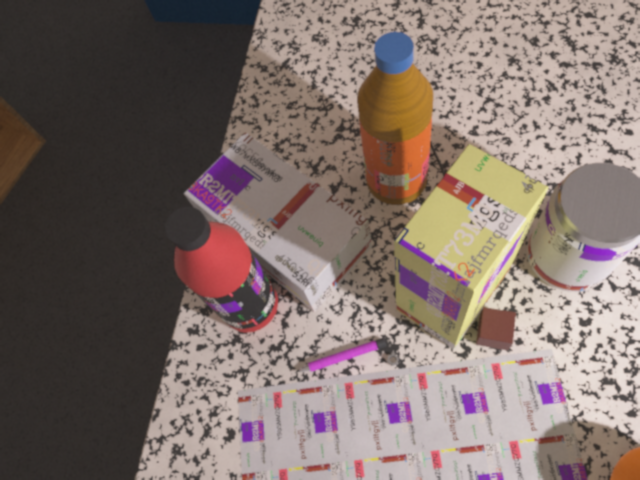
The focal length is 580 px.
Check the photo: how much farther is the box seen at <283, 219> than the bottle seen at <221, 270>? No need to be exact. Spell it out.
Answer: Ten centimetres.
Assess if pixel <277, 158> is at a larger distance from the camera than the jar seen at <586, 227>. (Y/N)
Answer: Y.
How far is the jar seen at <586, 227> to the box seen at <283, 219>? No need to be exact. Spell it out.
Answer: Twenty-six centimetres.
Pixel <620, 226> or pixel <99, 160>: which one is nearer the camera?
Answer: Pixel <620, 226>.
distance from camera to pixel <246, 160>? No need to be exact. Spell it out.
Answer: Fifty-eight centimetres.
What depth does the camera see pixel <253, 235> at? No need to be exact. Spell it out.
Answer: Fifty-five centimetres.
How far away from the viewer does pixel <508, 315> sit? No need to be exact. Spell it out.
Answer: Fifty-two centimetres.
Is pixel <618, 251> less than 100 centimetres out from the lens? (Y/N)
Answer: Y.
